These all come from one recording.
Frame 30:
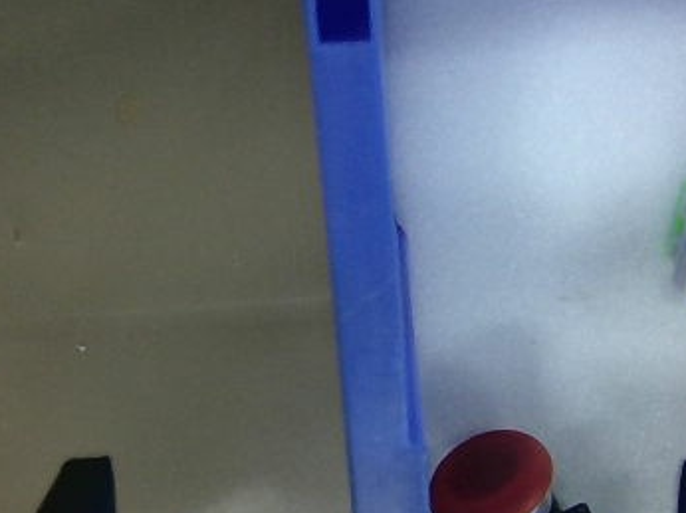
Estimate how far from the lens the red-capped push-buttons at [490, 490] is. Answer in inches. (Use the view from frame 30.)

Approximately 10.6in.

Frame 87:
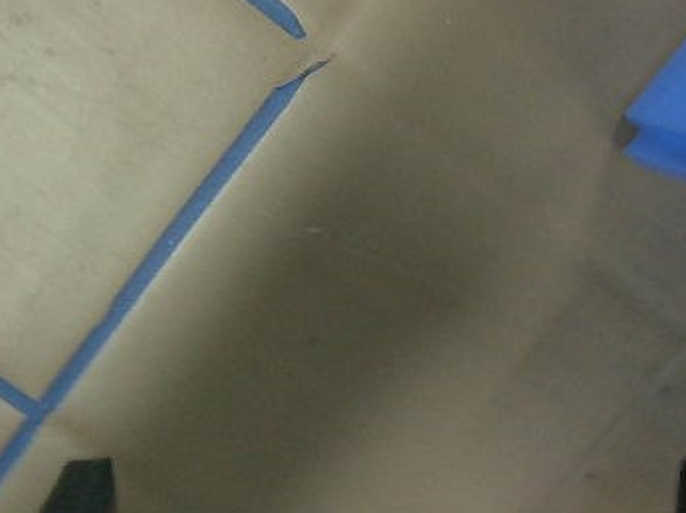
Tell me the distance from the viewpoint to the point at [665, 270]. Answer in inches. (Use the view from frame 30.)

Roughly 10.7in.

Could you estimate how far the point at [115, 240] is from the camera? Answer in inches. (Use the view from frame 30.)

Its depth is about 11.9in.

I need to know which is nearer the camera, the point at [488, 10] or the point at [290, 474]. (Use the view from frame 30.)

Should be the point at [488, 10].

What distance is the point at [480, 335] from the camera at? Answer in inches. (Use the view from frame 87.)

18.7in.

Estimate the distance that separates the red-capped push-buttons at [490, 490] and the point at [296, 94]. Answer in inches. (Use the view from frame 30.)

approx 5.1in

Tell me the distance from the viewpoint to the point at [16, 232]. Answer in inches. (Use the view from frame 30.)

Somewhere near 11.9in.

